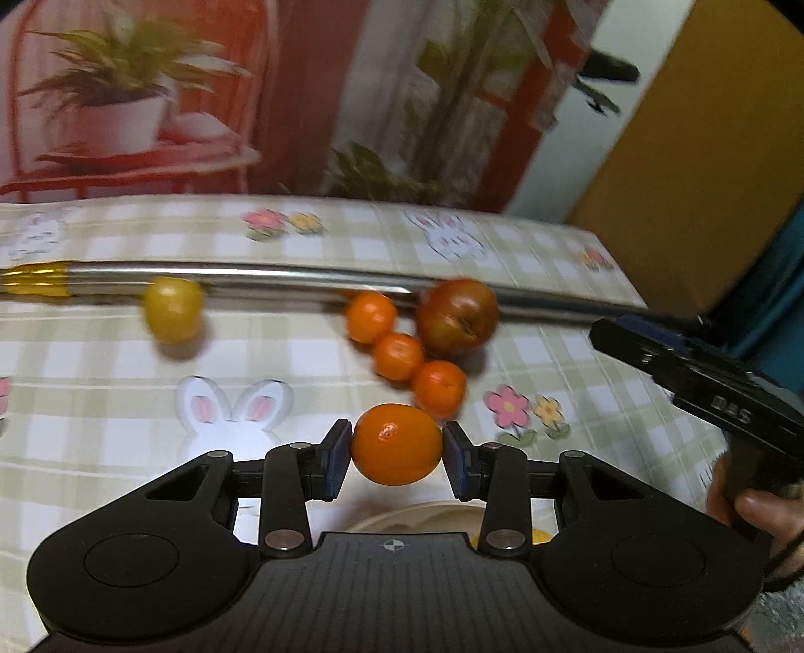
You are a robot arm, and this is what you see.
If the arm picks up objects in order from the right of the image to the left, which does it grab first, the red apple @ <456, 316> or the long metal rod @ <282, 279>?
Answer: the red apple
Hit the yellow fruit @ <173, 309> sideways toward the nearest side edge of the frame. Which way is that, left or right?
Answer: left
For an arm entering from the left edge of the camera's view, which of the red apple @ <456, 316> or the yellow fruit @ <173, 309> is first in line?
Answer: the yellow fruit
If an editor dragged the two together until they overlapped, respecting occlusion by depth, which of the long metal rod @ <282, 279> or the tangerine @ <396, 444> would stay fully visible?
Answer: the tangerine
